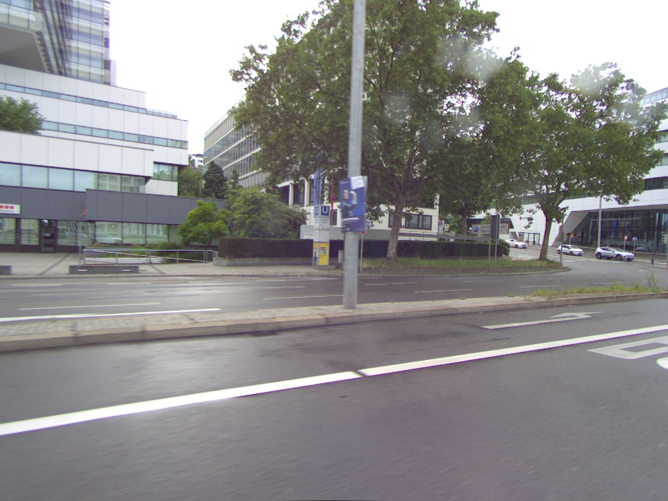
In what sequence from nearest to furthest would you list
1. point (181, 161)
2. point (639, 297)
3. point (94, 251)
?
point (639, 297)
point (94, 251)
point (181, 161)

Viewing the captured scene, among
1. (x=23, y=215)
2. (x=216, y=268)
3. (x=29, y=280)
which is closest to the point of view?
(x=29, y=280)

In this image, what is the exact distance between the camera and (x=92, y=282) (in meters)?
15.6

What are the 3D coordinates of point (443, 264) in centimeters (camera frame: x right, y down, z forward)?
(700, 89, 2625)

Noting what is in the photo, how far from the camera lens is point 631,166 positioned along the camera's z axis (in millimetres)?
33749

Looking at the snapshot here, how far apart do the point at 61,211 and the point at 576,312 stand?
38.7m

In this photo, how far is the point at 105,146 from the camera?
118ft

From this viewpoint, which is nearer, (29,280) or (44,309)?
(44,309)

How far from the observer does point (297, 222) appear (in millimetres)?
37202

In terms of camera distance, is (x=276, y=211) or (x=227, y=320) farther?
(x=276, y=211)

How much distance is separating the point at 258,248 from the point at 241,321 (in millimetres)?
20949

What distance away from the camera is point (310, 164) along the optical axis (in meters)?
28.2

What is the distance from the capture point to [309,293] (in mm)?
13294

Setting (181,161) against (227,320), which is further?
(181,161)

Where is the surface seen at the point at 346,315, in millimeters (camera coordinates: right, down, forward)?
(259, 1287, 8390)

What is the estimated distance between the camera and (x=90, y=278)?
16.9m

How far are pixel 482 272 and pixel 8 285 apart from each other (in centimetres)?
2457

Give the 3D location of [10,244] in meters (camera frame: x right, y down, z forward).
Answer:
(-27.29, -0.49, 34.77)

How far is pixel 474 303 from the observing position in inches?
406

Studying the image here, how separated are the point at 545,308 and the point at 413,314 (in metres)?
4.15

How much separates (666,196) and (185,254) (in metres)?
73.8

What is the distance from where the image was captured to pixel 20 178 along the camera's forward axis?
33.7 meters

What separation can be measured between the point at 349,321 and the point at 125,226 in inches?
1245
